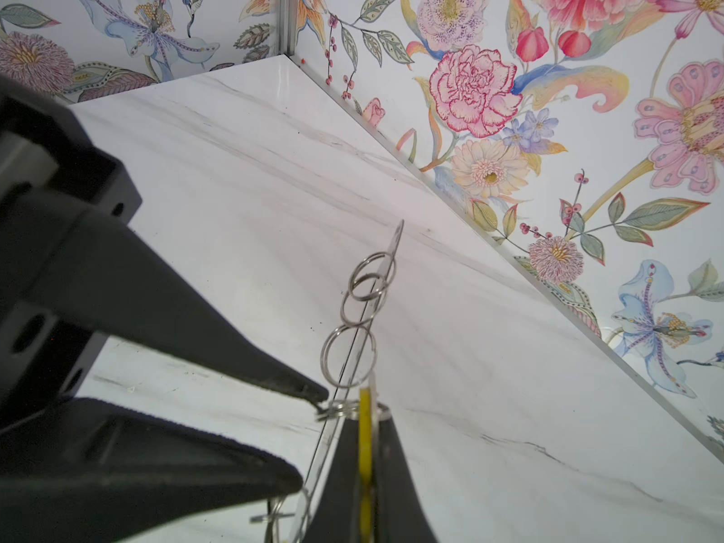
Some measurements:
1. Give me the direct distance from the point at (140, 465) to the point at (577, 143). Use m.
roughly 0.566 metres
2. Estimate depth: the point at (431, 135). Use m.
roughly 0.588 metres
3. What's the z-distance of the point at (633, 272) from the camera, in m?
roughly 0.476 metres
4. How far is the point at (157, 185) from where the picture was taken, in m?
roughly 0.442 metres
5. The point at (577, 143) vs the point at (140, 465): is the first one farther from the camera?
yes
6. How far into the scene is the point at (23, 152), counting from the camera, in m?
roughly 0.065 metres
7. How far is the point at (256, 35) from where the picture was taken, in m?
roughly 0.661 metres
